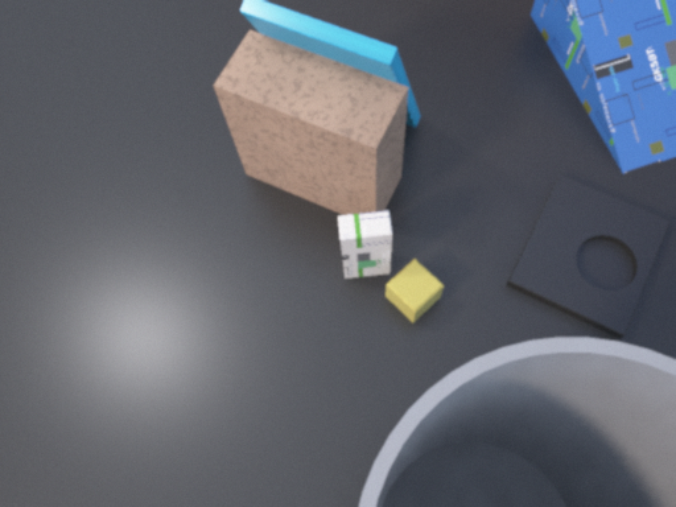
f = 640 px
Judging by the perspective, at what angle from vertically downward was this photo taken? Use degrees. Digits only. 22
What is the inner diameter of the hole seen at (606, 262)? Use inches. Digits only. 1.4
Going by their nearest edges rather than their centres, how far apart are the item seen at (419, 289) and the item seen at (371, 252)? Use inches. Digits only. 0.3
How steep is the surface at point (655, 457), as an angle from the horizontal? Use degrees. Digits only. 89
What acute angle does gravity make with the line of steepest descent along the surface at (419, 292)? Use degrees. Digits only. 90
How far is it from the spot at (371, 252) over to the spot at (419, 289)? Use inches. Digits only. 1.3
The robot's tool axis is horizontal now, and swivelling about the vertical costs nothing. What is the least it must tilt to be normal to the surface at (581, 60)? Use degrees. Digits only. 1
